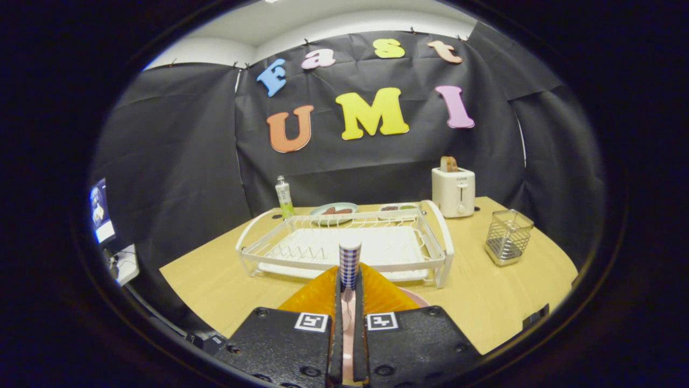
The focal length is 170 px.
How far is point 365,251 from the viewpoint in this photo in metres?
0.39

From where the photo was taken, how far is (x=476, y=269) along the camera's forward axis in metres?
0.24

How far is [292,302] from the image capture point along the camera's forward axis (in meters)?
0.08

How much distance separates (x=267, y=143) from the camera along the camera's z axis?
2.963ft

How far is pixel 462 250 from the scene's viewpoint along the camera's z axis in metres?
0.33

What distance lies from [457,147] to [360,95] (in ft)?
1.92

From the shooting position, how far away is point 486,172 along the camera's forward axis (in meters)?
0.70

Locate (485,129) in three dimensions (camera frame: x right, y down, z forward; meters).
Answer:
(0.739, -0.429, 0.637)

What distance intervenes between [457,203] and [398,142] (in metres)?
0.45

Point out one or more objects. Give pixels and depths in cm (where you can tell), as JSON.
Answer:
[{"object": "wire basket", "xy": [507, 236]}, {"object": "white dish rack", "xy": [387, 246], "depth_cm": 40.5}, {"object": "clear bottle", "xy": [283, 197]}, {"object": "pink plate", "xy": [413, 297]}, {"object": "counter", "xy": [226, 279], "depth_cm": 28.5}, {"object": "white toaster", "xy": [454, 191], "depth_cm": 48.3}]

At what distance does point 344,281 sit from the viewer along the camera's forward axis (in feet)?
0.36

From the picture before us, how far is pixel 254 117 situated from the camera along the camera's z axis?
85.1 cm

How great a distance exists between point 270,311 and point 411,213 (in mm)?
470

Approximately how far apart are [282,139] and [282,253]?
29.63 inches

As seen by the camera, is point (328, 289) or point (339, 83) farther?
point (339, 83)

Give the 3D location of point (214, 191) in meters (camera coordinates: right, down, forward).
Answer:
(-0.743, -0.042, 0.739)

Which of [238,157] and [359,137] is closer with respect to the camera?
[359,137]

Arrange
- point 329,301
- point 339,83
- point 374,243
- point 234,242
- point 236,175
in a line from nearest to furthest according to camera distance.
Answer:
point 329,301, point 374,243, point 234,242, point 339,83, point 236,175
